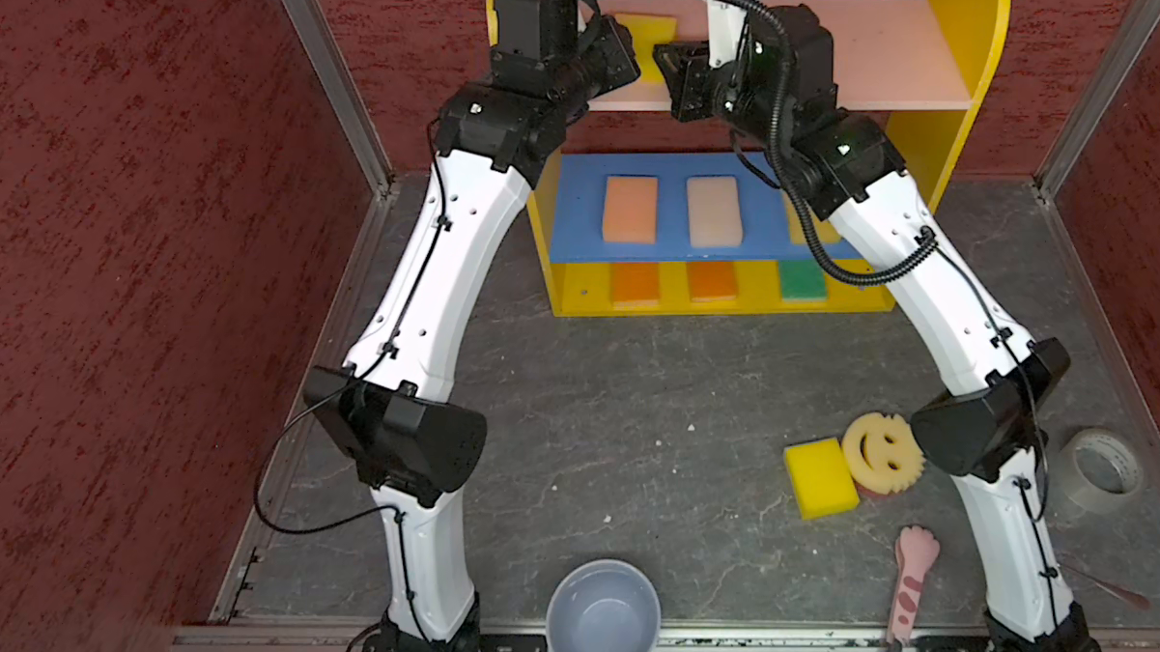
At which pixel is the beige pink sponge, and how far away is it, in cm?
(716, 218), 97.5 cm
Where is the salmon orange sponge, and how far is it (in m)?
(632, 204), 0.972 m
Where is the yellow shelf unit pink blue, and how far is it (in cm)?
(619, 232), 94.7 cm
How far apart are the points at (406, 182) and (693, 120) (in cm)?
75.5
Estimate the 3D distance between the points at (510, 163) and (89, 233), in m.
0.457
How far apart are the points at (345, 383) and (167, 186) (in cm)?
46.2
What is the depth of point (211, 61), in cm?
83.4
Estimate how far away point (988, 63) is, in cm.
71.4
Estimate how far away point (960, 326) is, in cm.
54.0
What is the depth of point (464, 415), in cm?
52.2
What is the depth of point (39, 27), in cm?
60.5
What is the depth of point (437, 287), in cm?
49.6
